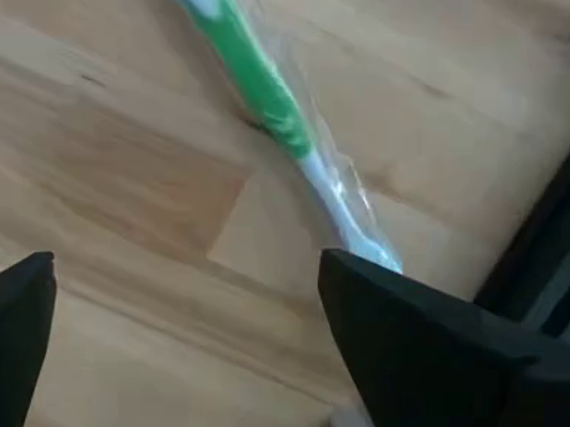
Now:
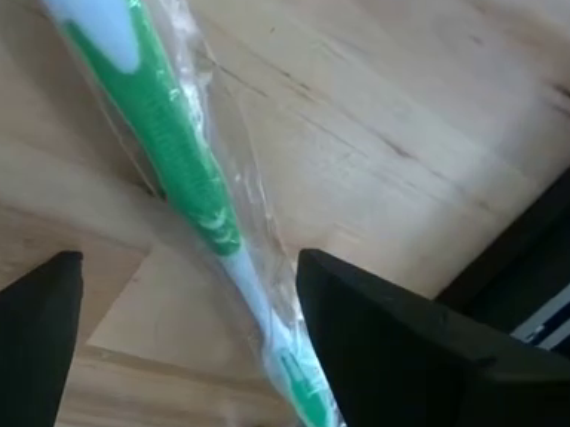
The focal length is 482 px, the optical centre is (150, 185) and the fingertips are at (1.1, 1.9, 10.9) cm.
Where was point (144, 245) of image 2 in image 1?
[248, 166]
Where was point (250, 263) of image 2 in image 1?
[321, 164]
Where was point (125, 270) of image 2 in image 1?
[235, 188]
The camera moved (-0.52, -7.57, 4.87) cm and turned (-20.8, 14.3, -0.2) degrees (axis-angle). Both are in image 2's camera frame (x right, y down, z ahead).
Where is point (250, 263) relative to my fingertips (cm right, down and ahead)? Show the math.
Match in image 1: (321, 164)
Lens distortion: small
Without the rotation = (321, 164) rotated by (20.8, -14.3, 0.2) degrees = (202, -16)
Shift in y = -16 - 263 = -279 px
Pixels from centre = -16 - 185 = -201 px
Depth = (focal length * move down - pixels from centre * move ahead) / shift = (482 * (-7.57) - (-201) * 4.87) / (-279) = (-3648.74 - (-978.87)) / (-279) = -2669.87 / (-279) = 9.6 cm
Right of the camera = (x - centre x) * depth / focal length = (250 - 150) * 9.6 / 482 = 2.0 cm
Down from the camera = (y - centre y) * depth / focal length = (263 - 185) * 9.6 / 482 = 1.6 cm
From the fingertips = (right, down, depth) - fingertips = (2.0, 1.6, 9.6) - (1.1, 1.9, 10.9) = (0.9, -0.3, -1.3) cm
Would the fingertips close on that exact spot? yes
